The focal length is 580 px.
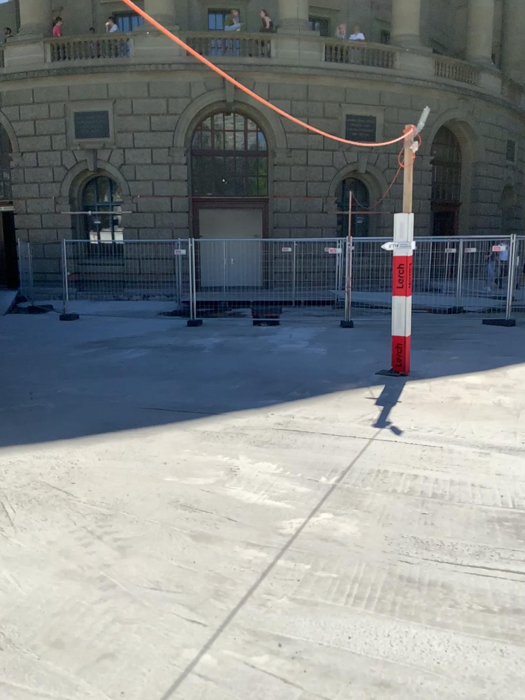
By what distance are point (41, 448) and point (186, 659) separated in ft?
8.45

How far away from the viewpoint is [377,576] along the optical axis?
8.75 ft

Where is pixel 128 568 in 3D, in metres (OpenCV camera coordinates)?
(-0.63, 1.03, 2.70)

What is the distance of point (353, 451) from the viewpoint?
4332 millimetres

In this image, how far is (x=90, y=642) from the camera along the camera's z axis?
2.18 metres

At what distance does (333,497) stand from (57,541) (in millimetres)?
1587

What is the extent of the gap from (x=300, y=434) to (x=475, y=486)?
1502 millimetres

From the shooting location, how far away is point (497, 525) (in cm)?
318

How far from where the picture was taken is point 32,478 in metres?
3.74

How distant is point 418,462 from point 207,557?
1860 millimetres

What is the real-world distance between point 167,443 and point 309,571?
2054 millimetres

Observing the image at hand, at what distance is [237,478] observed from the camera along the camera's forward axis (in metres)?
3.84

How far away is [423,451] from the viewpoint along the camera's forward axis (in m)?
4.28

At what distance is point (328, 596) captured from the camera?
2514 mm

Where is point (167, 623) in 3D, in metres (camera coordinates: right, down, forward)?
(-0.38, 1.09, 2.31)

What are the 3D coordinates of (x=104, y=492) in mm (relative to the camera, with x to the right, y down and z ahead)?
(-985, 890, 3580)

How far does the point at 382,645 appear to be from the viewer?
86.1 inches

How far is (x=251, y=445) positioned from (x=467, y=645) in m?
2.48
